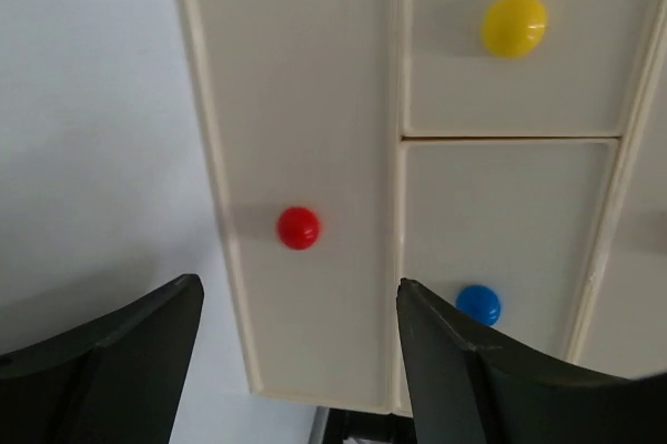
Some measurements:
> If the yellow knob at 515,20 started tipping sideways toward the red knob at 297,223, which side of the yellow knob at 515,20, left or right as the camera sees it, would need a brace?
left
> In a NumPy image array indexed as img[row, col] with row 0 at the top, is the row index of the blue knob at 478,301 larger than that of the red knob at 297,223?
yes
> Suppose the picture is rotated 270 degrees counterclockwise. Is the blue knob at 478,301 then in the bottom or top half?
bottom
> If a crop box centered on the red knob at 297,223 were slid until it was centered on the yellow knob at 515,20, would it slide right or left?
right
